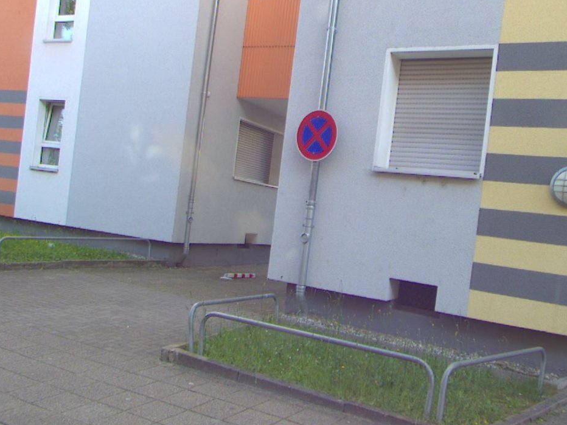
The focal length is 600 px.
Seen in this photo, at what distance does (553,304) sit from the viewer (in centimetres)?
570

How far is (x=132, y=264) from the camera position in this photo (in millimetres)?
11501

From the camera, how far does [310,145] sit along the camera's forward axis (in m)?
7.18

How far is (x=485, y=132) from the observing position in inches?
256

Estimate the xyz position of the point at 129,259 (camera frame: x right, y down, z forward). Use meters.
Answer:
(-2.91, 0.88, 11.59)

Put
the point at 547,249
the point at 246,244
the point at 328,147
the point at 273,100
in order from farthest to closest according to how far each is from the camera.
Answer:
the point at 246,244, the point at 273,100, the point at 328,147, the point at 547,249

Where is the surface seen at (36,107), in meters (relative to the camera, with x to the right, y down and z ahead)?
(-5.57, -2.26, 14.06)

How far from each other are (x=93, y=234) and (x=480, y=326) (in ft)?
30.8

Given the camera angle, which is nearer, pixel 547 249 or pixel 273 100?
pixel 547 249

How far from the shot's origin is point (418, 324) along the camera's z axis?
21.8ft

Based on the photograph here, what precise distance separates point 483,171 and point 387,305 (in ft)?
6.04

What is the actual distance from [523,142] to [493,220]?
32.2 inches

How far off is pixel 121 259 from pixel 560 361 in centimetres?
814

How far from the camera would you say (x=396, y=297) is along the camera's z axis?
6.86 meters

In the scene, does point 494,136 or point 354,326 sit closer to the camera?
point 494,136

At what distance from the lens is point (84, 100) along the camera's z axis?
1334 cm

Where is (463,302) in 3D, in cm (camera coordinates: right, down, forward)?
(190, 92, 622)

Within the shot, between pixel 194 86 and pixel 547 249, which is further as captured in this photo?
pixel 194 86

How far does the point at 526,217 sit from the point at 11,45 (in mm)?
12851

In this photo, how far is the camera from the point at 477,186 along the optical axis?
6.23 meters

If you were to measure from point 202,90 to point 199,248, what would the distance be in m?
3.22

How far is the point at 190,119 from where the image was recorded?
476 inches

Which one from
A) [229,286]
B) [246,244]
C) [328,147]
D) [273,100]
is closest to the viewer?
[328,147]
